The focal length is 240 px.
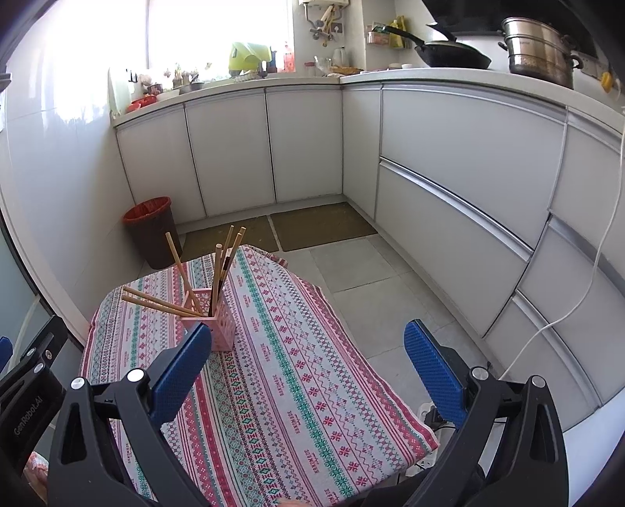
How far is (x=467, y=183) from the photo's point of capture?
53.4 cm

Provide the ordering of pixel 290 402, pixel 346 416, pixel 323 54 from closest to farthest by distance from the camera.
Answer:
pixel 346 416 → pixel 290 402 → pixel 323 54

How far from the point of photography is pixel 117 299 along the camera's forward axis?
528 mm

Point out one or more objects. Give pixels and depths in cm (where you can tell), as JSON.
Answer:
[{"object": "white cable", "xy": [577, 305]}, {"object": "cloth", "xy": [297, 390], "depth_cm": 35.5}]

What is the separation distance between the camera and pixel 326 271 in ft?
3.27

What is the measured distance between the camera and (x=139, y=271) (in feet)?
3.37

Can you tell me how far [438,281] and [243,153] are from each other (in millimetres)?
1076

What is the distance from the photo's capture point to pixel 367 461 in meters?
0.25

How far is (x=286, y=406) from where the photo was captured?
333 millimetres

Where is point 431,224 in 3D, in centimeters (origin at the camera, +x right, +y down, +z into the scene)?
(41.7, -11.3, 74.0)

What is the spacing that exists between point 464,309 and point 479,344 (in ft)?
0.48

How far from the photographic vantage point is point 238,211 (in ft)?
4.36

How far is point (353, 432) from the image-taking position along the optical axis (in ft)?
0.95

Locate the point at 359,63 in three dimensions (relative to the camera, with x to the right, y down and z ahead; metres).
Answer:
(0.341, -1.316, 1.209)

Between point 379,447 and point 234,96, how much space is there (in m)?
1.34

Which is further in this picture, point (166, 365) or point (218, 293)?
point (218, 293)

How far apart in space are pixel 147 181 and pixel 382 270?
126.3cm

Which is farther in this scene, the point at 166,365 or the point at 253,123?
the point at 253,123
